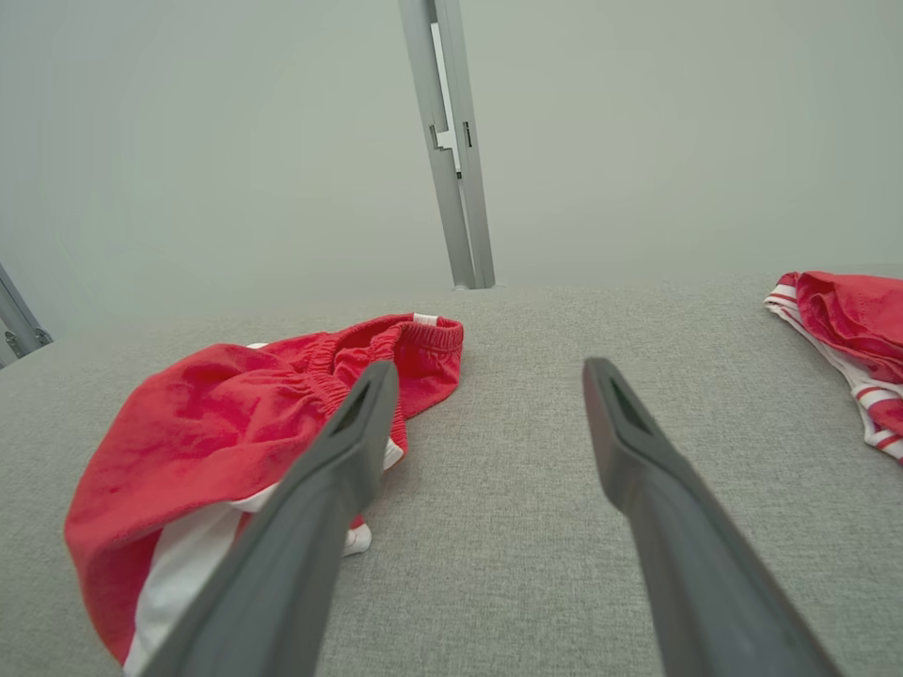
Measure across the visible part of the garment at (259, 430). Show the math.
True size ~ 21.1 cm
Edges: (79, 577), (402, 315)
Size in the image = sqrt((402 - 79)**2 + (577 - 315)**2) = 416 px
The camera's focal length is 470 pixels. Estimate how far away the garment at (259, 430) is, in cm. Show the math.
Depth = focal length * true size / size in the image = 470 * 21.1 / 416 = 23.8 cm
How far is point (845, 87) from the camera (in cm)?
58.9
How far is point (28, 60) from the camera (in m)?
0.726
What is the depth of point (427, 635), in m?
0.189
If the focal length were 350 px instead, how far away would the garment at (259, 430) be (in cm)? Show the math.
Depth = focal length * true size / size in the image = 350 * 21.1 / 416 = 17.8 cm
